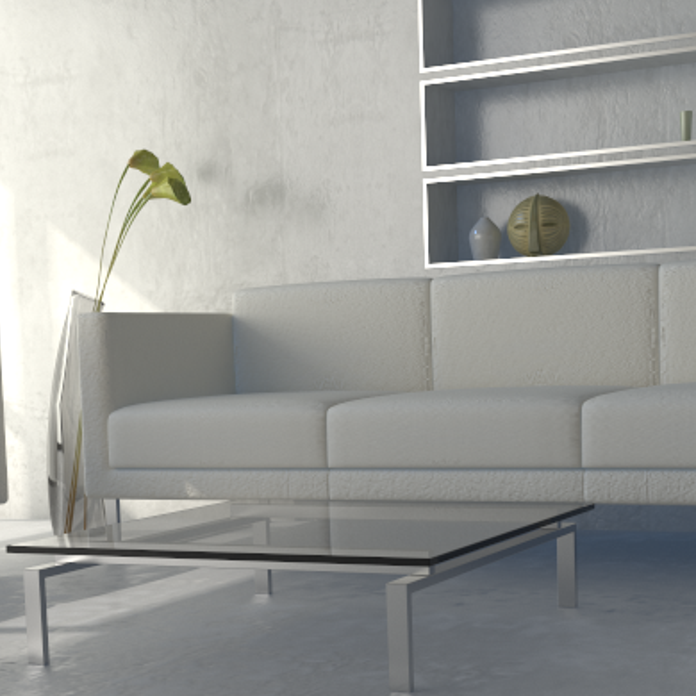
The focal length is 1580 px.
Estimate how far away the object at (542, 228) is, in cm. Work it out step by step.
Opposite edges: (507, 225), (569, 225)
True span: about 16.2 cm
Span in the image = 569 - 507 = 62 px
Depth = focal length * true span / span in the image = 1580 * 16.2 / 62 = 412.8 cm
